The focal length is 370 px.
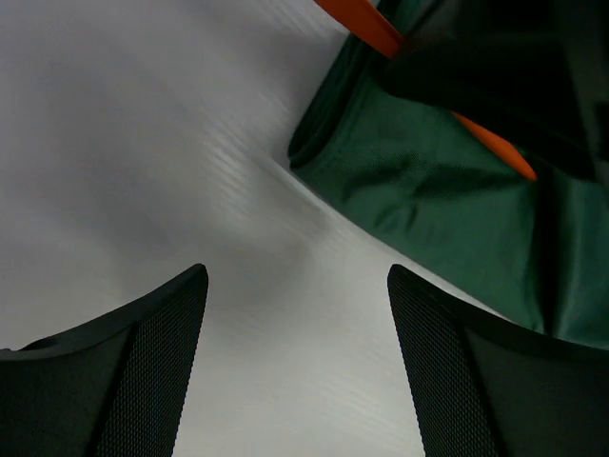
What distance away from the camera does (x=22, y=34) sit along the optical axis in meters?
0.122

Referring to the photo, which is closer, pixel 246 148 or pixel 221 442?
pixel 246 148

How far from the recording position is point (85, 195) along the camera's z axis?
0.461ft

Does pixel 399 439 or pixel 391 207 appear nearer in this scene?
pixel 391 207

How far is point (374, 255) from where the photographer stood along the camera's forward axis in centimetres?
19.0

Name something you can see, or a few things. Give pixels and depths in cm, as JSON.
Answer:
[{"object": "napkin", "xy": [447, 209], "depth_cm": 18.4}, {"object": "utensil", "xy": [365, 17], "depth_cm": 11.0}]

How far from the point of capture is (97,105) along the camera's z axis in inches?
5.29

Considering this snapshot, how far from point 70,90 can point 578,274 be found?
0.268 meters

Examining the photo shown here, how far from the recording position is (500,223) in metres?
0.198

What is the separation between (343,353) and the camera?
200 millimetres

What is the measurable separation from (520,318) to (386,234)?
0.117 metres

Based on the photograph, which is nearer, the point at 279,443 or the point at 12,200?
the point at 12,200

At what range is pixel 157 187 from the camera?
148 mm

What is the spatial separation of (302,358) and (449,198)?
4.30 inches

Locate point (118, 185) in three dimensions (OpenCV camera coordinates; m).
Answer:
(-0.072, -0.018, 0.143)

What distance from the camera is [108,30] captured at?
12.9cm

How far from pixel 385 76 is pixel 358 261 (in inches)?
3.56

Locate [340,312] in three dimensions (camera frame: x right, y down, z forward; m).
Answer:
(0.018, 0.042, 0.192)
